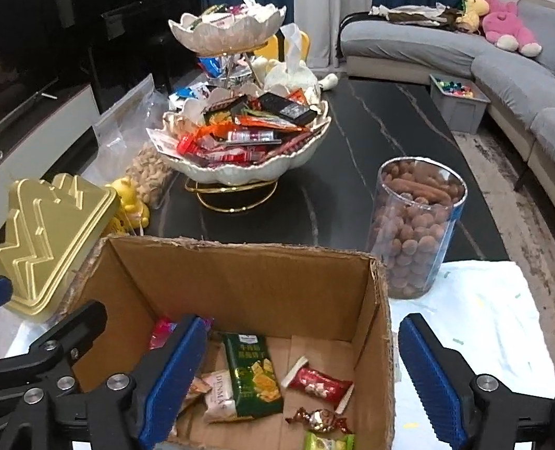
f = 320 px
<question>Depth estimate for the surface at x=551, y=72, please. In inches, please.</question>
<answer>48.6 inches</answer>
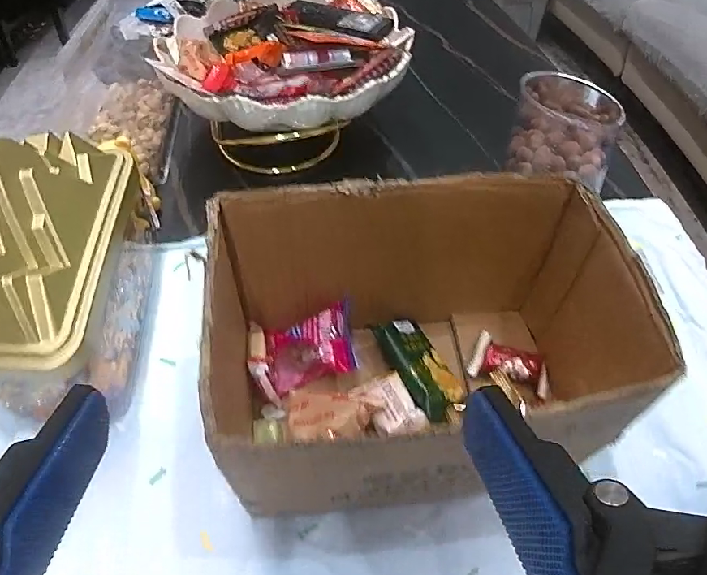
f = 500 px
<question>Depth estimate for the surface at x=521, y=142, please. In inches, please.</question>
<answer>16.2 inches</answer>
